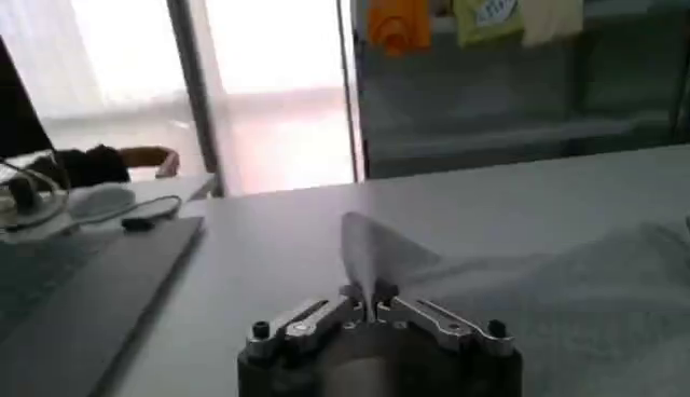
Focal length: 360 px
Is the spot at (612,55) at a shallower depth than the spot at (515,174)? True or false? false
Of the spot at (428,68) and the spot at (616,267), which lies nearer to the camera? the spot at (616,267)
camera to the spot at (500,192) longer than camera to the spot at (611,136)? True or false? false
Estimate how far from the lens the spot at (622,60) is. Use cm. 122cm
Work out how far the spot at (428,68) is from the spot at (500,192). Use cm. 107cm
